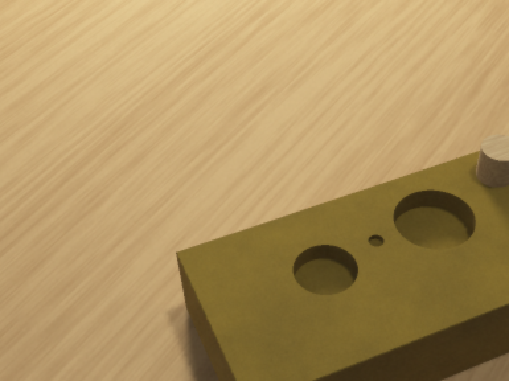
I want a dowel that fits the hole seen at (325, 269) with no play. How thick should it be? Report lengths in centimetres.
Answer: 4 cm.
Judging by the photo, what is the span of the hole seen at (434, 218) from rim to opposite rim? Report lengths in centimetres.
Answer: 5 cm.
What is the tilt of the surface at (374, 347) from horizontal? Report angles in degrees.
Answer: 1°.
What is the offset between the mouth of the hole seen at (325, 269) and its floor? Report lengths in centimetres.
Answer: 1 cm.
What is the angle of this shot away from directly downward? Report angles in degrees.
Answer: 46°.
